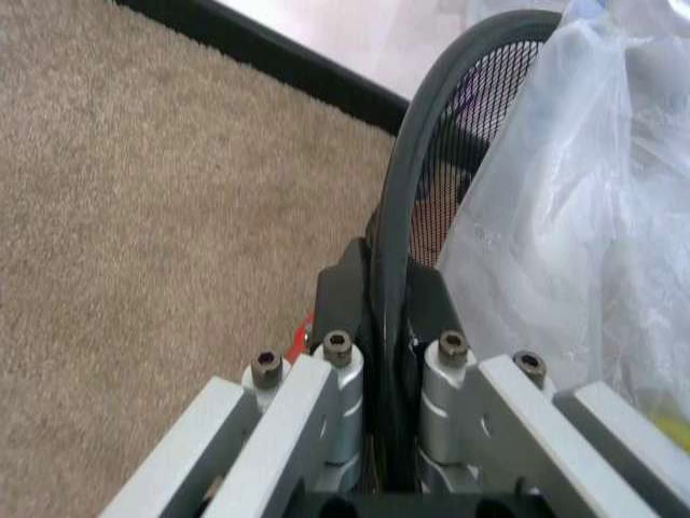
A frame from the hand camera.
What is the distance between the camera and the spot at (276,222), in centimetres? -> ~40.3 cm
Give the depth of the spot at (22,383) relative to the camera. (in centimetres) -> ~28.5 cm
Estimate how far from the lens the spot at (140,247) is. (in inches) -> ~13.6 in
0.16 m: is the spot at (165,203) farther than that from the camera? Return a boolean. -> true
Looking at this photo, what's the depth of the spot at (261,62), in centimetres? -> ~43.2 cm
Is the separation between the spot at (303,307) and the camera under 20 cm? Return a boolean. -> false
